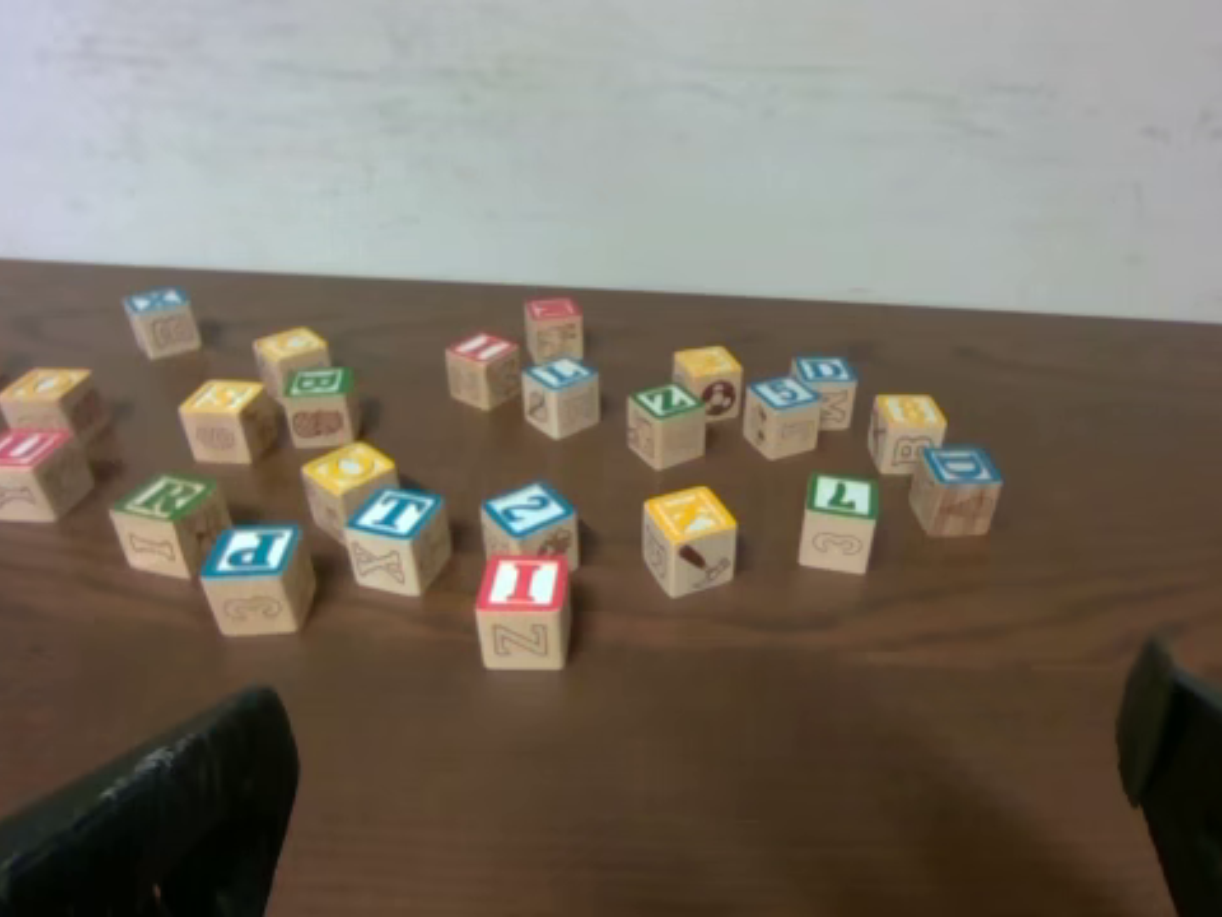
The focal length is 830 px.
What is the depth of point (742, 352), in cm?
53.0
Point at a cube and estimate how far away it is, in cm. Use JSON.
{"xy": [691, 531], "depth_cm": 32.9}
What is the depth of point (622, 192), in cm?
57.4
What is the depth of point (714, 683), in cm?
30.3
